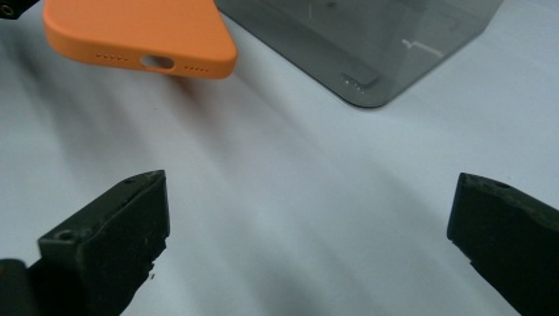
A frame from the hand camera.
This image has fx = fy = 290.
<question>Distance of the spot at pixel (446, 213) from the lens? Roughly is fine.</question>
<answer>15 centimetres</answer>
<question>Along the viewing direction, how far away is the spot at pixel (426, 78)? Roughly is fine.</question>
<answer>21 centimetres</answer>
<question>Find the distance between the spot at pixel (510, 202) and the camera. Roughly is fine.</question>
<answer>7 centimetres</answer>
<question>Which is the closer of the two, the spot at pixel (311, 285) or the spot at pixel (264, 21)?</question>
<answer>The spot at pixel (311, 285)</answer>
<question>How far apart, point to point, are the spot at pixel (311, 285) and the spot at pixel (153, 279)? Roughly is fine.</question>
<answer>8 centimetres</answer>
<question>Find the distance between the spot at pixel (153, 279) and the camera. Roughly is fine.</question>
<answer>14 centimetres</answer>
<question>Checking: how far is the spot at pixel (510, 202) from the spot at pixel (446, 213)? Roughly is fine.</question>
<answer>9 centimetres</answer>
